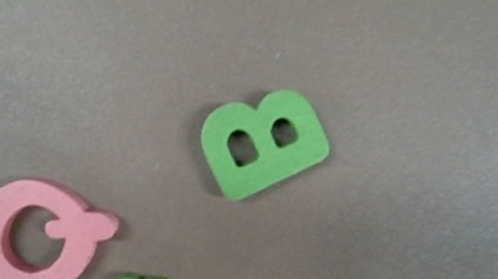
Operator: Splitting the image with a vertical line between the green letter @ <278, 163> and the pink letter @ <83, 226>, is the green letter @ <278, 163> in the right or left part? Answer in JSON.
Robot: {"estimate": "right"}
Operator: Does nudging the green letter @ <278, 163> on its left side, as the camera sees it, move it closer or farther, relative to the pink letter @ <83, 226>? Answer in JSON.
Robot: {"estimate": "farther"}
